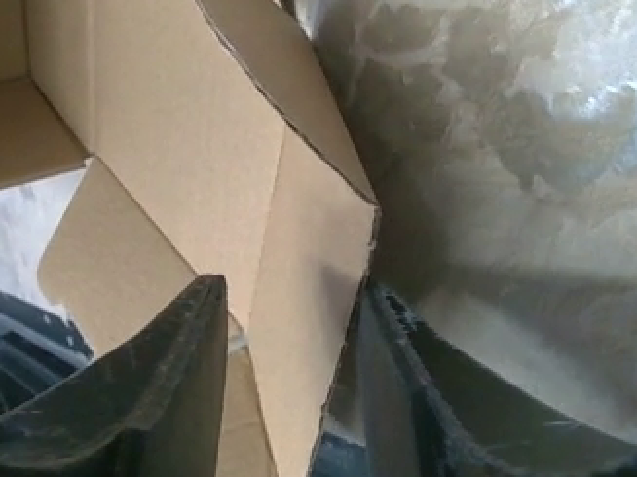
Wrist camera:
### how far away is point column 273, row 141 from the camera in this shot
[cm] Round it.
18 cm.

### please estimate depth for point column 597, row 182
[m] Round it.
0.12 m.

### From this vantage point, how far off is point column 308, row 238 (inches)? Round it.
7 in.

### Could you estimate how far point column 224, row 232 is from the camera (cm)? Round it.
21 cm.

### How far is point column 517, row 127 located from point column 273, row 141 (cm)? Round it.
7 cm.

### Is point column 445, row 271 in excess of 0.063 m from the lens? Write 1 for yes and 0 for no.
1

